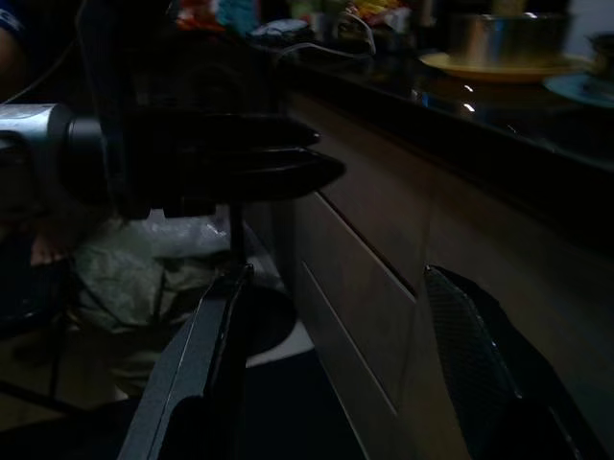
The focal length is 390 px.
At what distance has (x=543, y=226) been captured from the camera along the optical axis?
0.280m

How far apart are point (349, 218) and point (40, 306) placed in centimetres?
72.2

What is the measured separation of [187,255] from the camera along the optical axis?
104.5 centimetres

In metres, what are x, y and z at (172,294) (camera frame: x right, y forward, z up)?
(-0.341, 0.989, -0.179)

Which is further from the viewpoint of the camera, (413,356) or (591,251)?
(413,356)

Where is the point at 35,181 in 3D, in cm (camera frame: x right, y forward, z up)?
(-12.5, 17.9, 2.0)

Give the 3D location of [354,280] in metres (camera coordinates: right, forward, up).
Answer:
(0.084, 0.675, -0.097)

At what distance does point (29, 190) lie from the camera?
0.590 ft

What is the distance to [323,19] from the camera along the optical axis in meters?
0.907

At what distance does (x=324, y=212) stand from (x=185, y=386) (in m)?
0.692

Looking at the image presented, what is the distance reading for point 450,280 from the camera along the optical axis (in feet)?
0.313

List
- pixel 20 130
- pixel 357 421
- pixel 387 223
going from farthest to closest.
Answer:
pixel 357 421 → pixel 387 223 → pixel 20 130

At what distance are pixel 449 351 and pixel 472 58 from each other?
1.766 ft

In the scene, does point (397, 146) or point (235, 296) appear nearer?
point (235, 296)

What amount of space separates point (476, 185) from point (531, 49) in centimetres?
28.2

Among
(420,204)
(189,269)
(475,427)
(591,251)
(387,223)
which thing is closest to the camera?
(475,427)

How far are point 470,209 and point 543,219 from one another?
3.24 inches

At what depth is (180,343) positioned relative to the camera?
2.99 inches

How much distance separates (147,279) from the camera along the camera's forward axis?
3.234 feet

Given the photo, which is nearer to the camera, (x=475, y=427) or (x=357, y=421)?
(x=475, y=427)

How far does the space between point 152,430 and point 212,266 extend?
1042mm

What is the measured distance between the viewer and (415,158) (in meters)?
0.432

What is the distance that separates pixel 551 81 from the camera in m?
0.435
